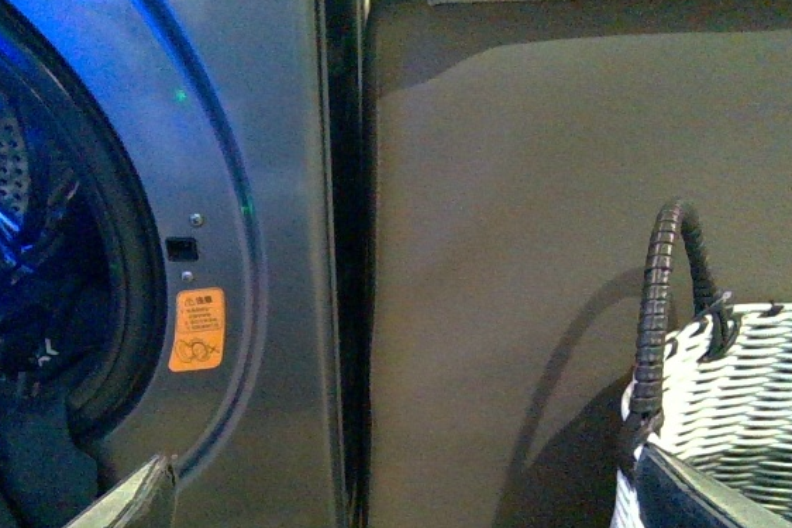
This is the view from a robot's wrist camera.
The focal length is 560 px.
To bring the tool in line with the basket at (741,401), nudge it right.
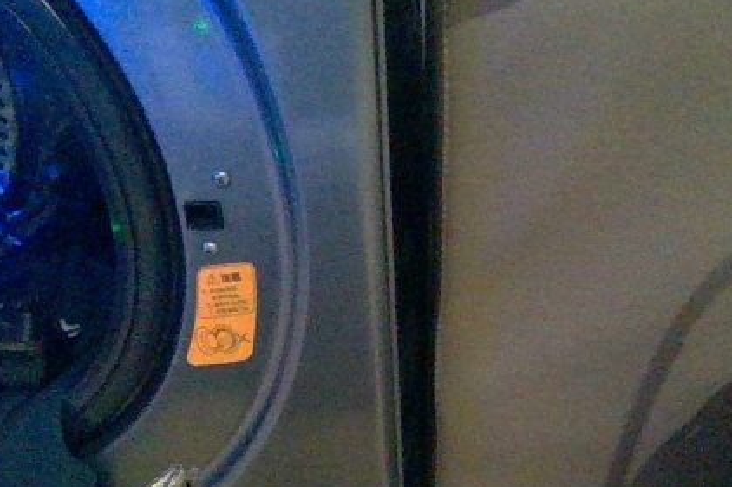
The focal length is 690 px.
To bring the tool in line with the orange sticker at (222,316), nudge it left.
